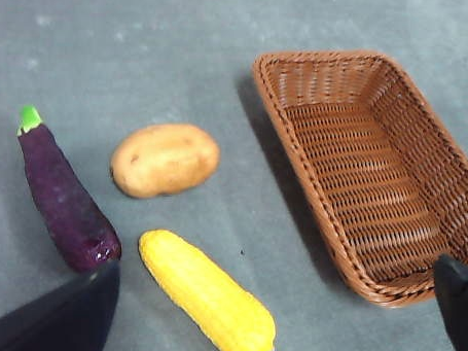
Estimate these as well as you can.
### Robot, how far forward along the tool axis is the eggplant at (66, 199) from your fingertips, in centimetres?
21.8

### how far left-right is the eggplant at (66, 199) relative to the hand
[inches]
left by 6.4

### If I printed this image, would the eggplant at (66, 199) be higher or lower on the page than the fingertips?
higher

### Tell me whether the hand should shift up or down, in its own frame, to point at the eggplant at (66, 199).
down

